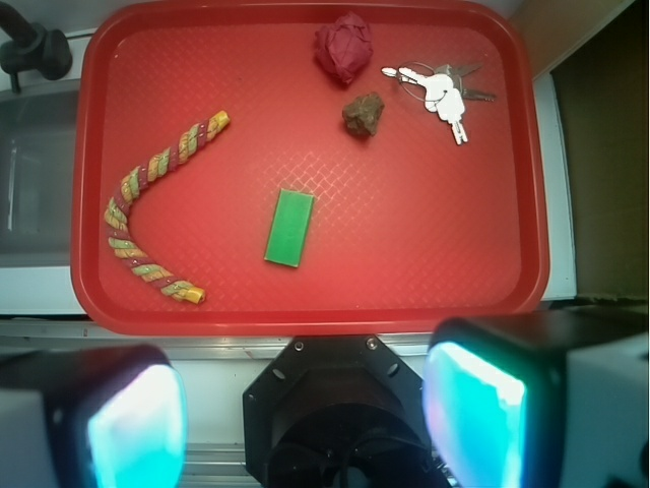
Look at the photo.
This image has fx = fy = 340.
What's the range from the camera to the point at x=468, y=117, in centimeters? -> approximately 30.1 cm
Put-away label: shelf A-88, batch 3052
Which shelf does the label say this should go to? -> Shelf A-88
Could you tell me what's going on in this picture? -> A red tray holds a twisted multicoloured rope-like piece, a green rectangular block, a brown rock-like lump, a crumpled dark red ball and a bunch of keys on a ring. Two dark gripper fingers with glowing blue-green pads reach in from the bottom edge, and part of a sink is visible on the left.
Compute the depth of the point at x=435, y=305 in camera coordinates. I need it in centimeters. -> approximately 28.9 cm
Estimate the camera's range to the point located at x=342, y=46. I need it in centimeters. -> approximately 26.9 cm
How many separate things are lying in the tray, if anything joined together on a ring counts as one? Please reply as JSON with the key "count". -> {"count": 5}
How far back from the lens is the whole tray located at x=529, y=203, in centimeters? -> approximately 28.7 cm
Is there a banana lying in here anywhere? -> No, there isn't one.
